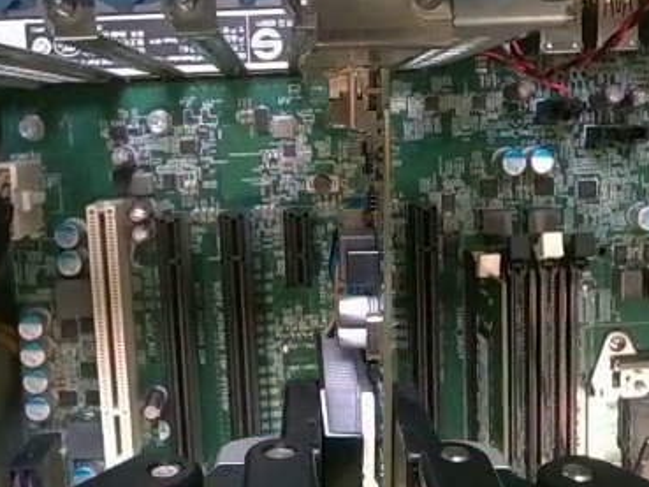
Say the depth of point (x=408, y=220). 22.9 centimetres
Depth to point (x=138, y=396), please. 23.2 centimetres
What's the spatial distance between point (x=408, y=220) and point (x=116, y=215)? 9.4 centimetres
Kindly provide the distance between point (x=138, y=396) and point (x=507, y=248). 13.0 centimetres
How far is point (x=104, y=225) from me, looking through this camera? 21.5 centimetres
